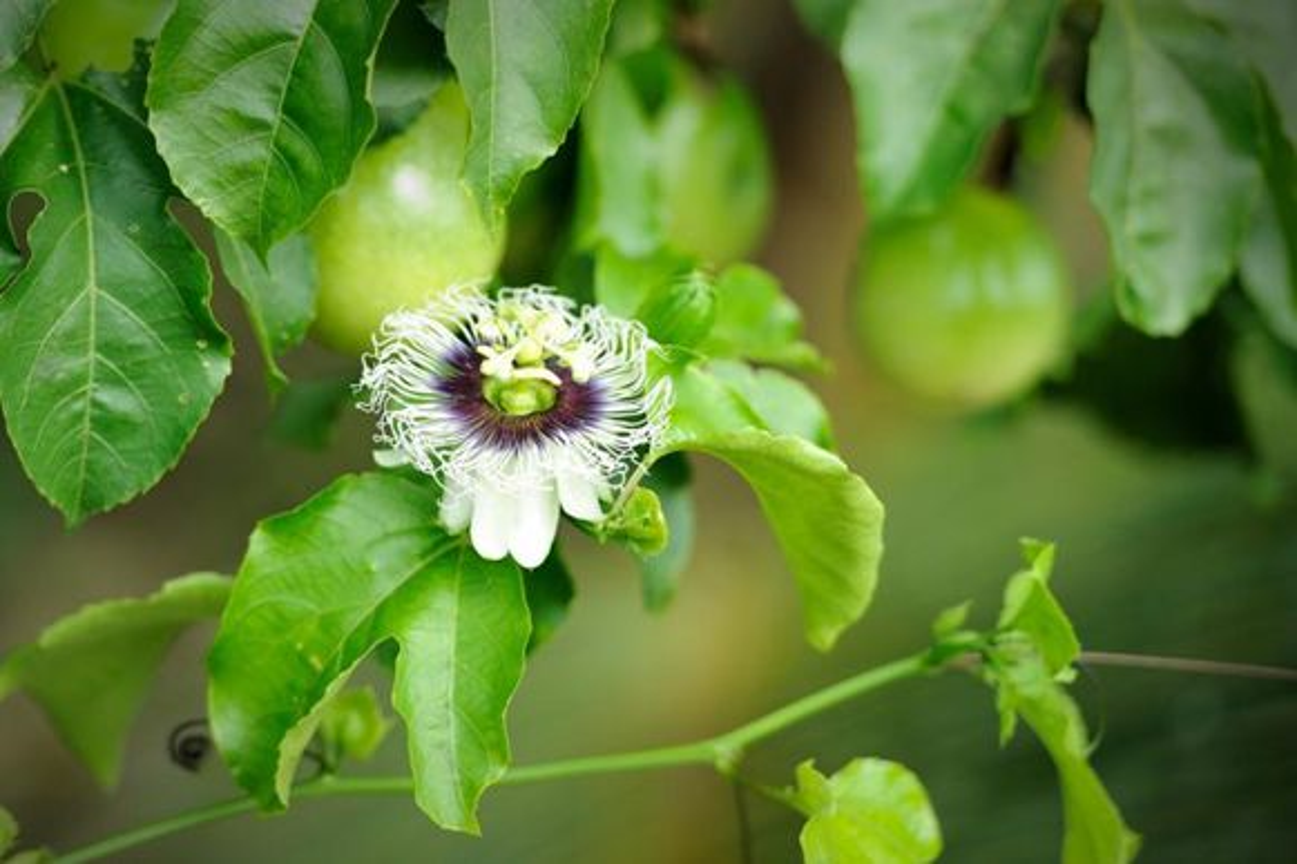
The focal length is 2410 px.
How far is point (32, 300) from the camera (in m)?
0.484
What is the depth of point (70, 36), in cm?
55.2
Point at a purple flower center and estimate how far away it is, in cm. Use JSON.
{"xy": [507, 425], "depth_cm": 49.0}
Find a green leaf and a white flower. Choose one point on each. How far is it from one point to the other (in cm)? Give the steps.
Green leaf: at (347, 617), depth ≈ 48.9 cm
White flower: at (516, 409), depth ≈ 48.3 cm
Gap in the image plane ≈ 5.4 cm
Depth gap = 48.9 - 48.3 = 0.6 cm
Total distance = sqrt(gap in the image plane^2 + depth gap^2) = sqrt(5.4^2 + 0.6^2) = 5.4 cm
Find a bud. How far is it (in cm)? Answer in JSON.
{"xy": [679, 311], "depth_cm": 50.7}
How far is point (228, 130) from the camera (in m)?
0.485
